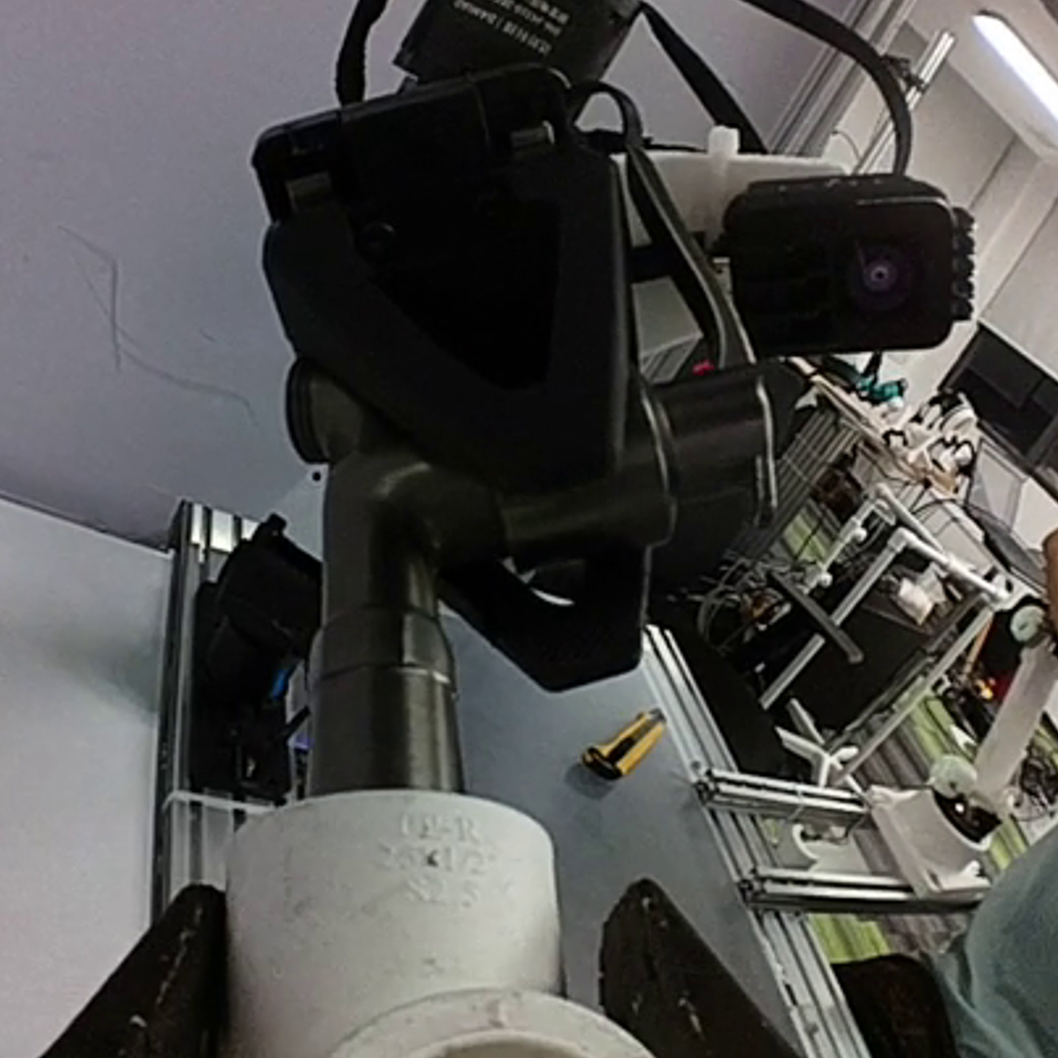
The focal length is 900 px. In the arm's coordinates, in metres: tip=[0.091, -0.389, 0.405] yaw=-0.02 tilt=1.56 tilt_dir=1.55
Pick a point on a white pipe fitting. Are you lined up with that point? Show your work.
White pipe fitting: at (400, 901)
Spot straight below the gripper: (432, 917)
Gap right in the image ~ -0.010 m
Gap up in the image ~ -0.009 m
Image right, in the arm's axes = (cos(yaw), sin(yaw)) = (cos(-0.02), sin(-0.02)) = (1.000, -0.020)
Image up, in the arm's axes = (-sin(yaw), cos(yaw)) = (0.020, 1.000)
Move = gap right * image right + gap up * image up = -0.010 * (1.000, -0.020) + (-0.009) * (0.020, 1.000) = (-0.010, -0.009) m
Target = tip + move = (0.091, -0.389) + (-0.010, -0.009) = (0.081, -0.398) m
Distance to move = sqrt((-0.010)**2 + (-0.009)**2) = 0.013 m
Lined up (within 0.02 m)? 0.013 < 0.02, so yes
